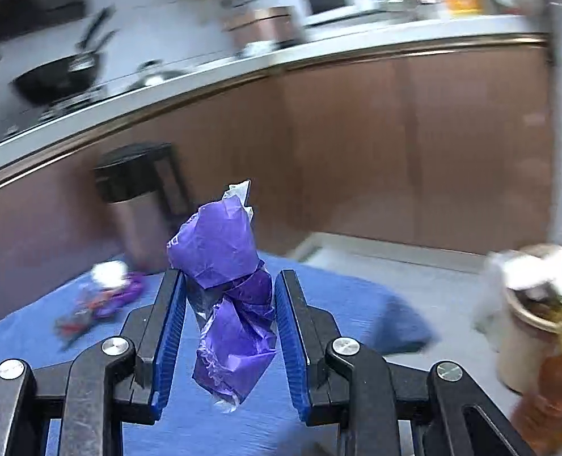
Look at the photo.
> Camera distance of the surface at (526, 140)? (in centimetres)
76.0 centimetres
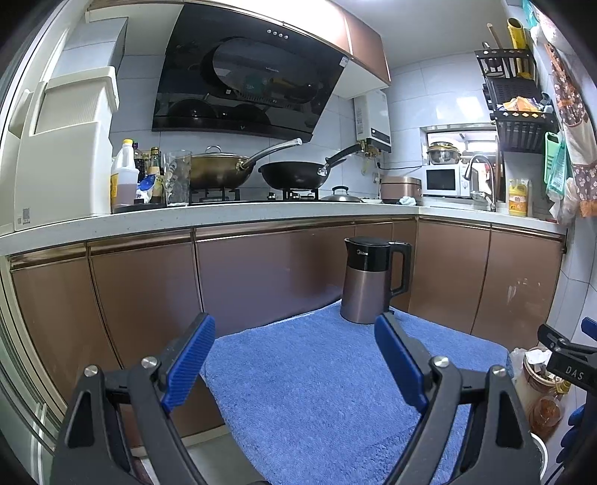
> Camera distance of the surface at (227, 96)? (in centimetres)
81.9 centimetres
